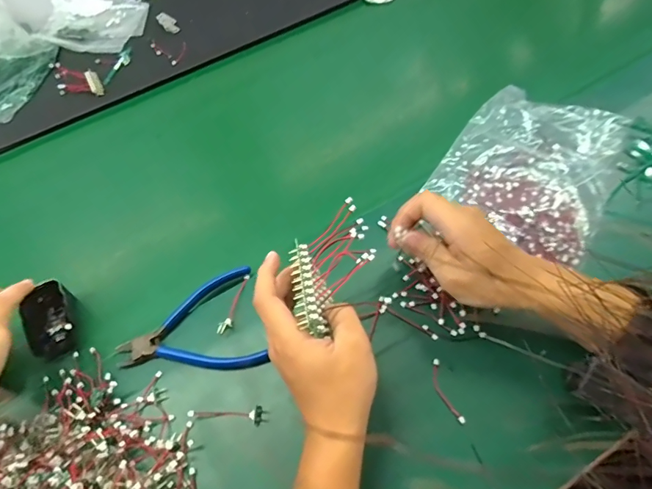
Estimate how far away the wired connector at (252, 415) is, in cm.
36.9
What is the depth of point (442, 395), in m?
0.361
